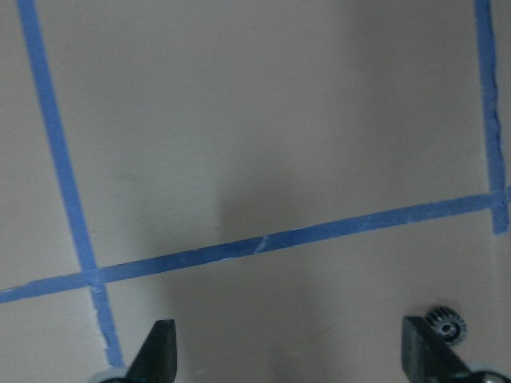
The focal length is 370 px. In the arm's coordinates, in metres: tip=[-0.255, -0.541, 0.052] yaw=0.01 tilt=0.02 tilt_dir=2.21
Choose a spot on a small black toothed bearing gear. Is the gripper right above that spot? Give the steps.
Small black toothed bearing gear: pixel (444, 319)
Going straight down, the gripper lands at: (280, 277)
Gap right in the image: about 0.099 m
Gap up in the image: about -0.028 m
Image right, in the arm's axes = (cos(yaw), sin(yaw)) = (cos(0.01), sin(0.01)) = (1.000, 0.010)
Image up, in the arm's axes = (-sin(yaw), cos(yaw)) = (-0.010, 1.000)
Move = gap right * image right + gap up * image up = 0.099 * (1.000, 0.010) + (-0.028) * (-0.010, 1.000) = (0.099, -0.027) m
Target = tip + move = (-0.255, -0.541) + (0.099, -0.027) = (-0.156, -0.568) m
Length of the move = sqrt(0.099^2 + (-0.027)^2) = 0.103 m
Lined up (within 0.02 m)? 0.103 >= 0.02, so no
